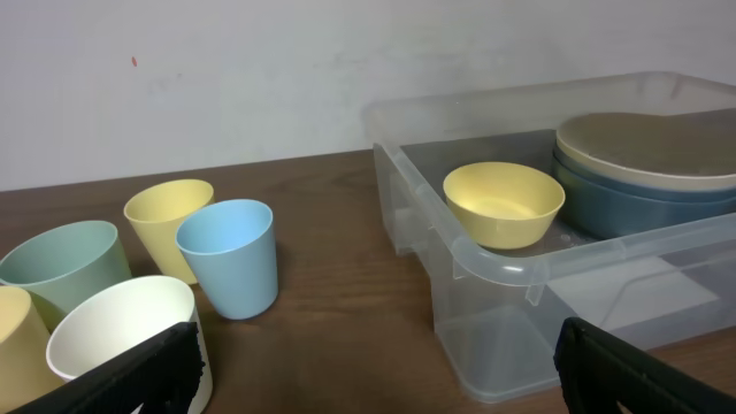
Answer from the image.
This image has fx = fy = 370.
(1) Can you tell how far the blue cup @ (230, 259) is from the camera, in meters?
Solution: 0.278 meters
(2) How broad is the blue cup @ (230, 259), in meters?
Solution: 0.068 meters
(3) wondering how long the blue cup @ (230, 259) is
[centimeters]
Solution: 10.1 centimeters
